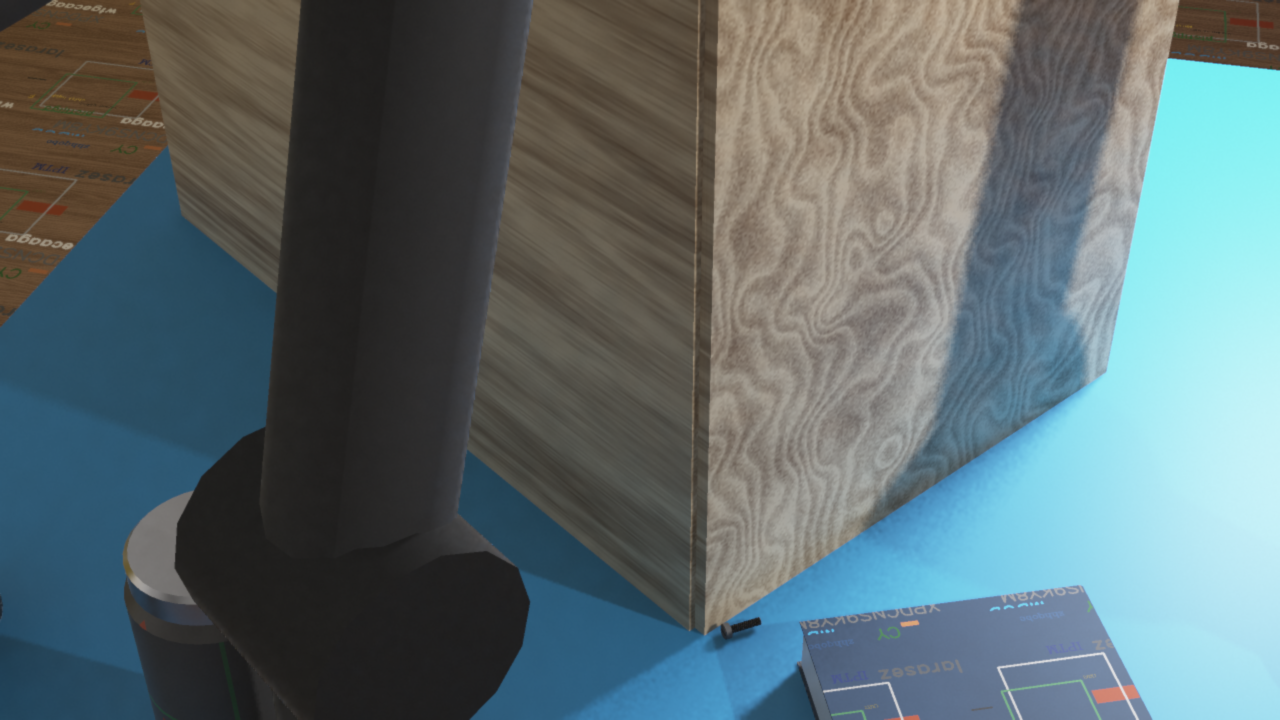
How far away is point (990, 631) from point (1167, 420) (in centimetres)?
22.0

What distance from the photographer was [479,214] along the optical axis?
49.3cm

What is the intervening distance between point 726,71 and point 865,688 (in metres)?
0.28

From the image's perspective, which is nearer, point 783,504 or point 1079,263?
point 783,504

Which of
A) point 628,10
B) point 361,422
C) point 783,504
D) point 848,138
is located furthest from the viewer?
point 783,504

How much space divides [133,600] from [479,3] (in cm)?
31.9

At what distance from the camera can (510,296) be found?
2.697ft

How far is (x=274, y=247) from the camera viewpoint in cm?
101.4

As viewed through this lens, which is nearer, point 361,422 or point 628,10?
point 361,422

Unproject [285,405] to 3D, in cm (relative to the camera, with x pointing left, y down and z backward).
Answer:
(10.5, 1.3, -52.1)

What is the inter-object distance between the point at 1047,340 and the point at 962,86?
0.20 metres

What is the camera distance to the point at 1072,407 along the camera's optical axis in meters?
0.95

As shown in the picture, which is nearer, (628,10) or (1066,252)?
(628,10)

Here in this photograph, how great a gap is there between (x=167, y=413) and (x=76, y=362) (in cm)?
7.6

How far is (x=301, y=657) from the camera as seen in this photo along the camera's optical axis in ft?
1.73

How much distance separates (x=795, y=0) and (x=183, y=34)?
46.4 centimetres

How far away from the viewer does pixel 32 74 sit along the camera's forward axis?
119.71 inches

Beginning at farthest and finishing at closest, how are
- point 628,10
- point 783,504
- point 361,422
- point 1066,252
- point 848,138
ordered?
1. point 1066,252
2. point 783,504
3. point 848,138
4. point 628,10
5. point 361,422

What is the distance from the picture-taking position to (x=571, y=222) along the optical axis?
29.68 inches

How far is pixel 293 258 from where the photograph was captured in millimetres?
499

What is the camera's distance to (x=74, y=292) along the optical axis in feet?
3.42

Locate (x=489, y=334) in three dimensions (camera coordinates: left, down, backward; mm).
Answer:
(73, -12, -854)

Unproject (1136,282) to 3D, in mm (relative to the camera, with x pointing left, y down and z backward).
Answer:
(-293, -46, -1043)
